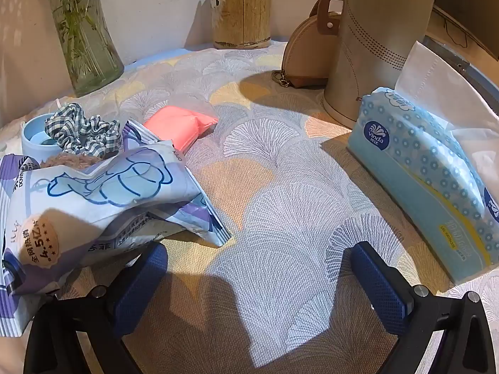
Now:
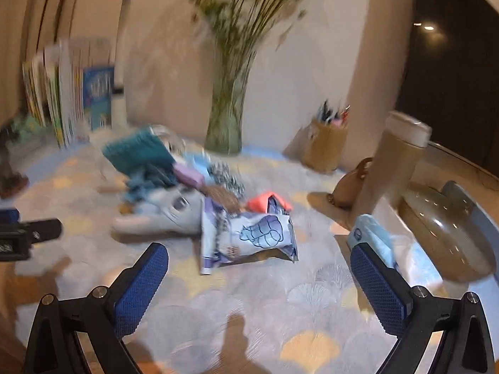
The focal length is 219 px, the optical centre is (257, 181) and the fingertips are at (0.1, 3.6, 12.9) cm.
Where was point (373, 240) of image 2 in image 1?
[423, 144]
